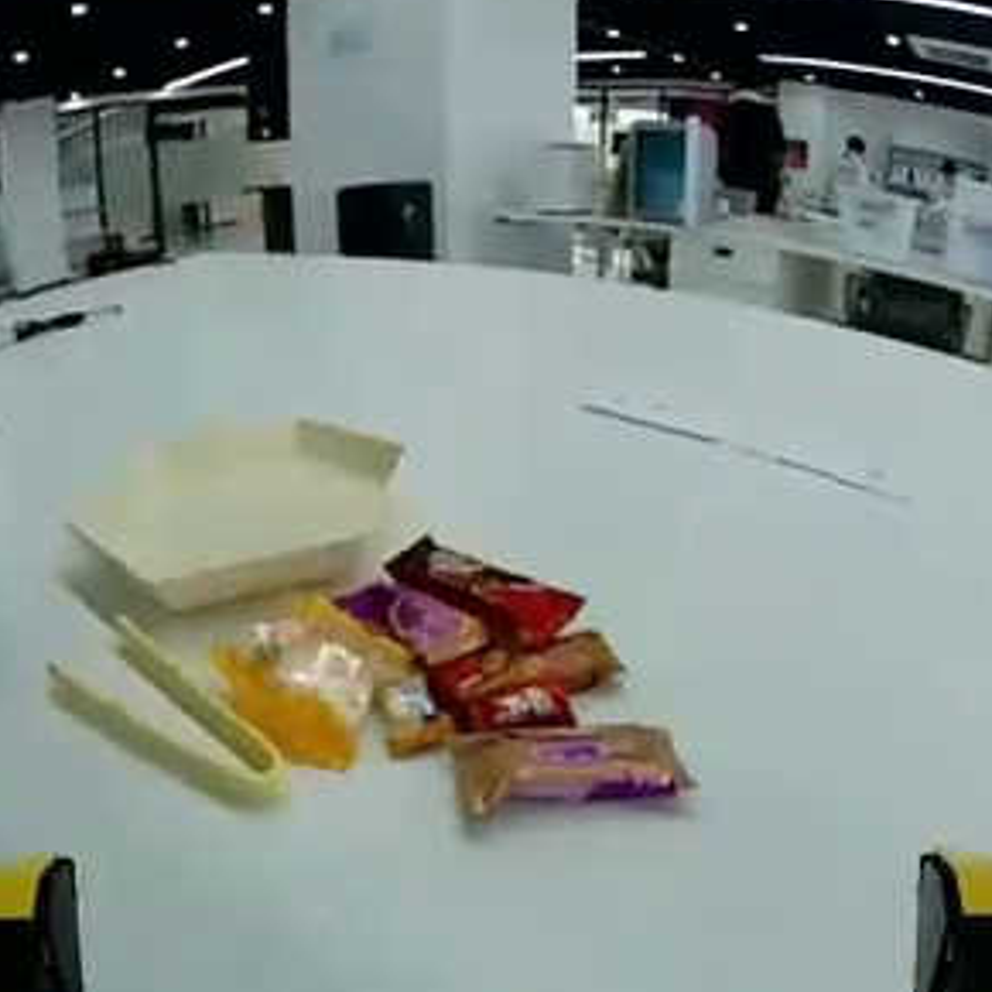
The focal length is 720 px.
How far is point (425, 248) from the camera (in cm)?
288.8
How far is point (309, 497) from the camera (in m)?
0.464
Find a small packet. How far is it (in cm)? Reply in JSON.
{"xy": [566, 764], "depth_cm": 25.4}
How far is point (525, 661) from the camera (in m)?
0.310
